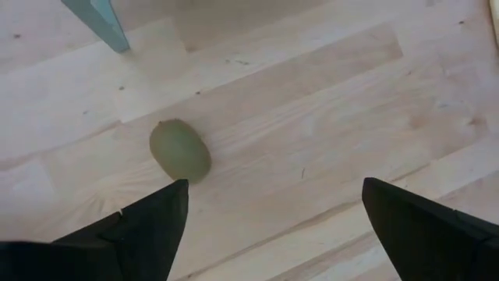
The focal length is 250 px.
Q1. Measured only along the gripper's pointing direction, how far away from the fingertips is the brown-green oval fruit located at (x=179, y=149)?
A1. ~13.1 centimeters

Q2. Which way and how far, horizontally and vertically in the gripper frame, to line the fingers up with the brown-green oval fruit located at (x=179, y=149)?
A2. 8.0 centimeters left / 3.4 centimeters down

